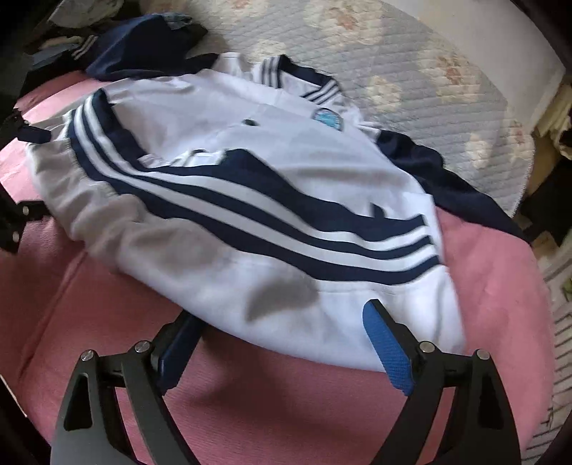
Query: Would pixel (343, 334) be farther from the viewpoint than pixel (314, 256)? Yes or no?
Result: No
Query: how much deeper in the frame is pixel (164, 102) than pixel (275, 426)
Report lengths in centimeters. Tell me briefly.
Result: Something like 15.9cm.
Query: Pixel (391, 302): less than 30cm from camera? Yes or no?
Result: Yes
Query: Quick one: depth of pixel (341, 103) (centimeters)? Tell me briefly.
Result: Depth: 40.0cm.
Query: How far away does pixel (303, 242) sit from the point where this was shot (centimeters)? Tell me briefly.
Result: Estimated at 14.8cm.
